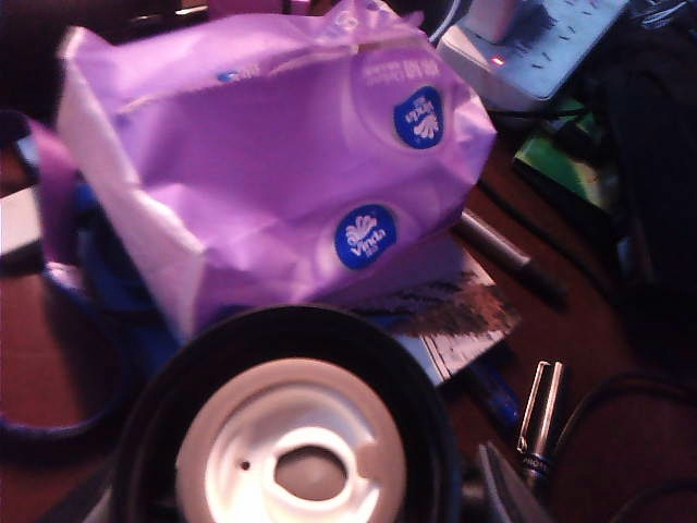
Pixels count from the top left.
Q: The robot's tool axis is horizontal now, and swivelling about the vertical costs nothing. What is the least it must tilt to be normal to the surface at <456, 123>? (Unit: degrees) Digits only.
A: 74
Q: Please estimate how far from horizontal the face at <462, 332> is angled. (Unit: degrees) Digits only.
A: 10
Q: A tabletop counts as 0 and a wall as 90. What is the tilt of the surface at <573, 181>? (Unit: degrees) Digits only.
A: 5
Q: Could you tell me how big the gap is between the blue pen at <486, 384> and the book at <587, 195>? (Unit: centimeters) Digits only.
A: 10
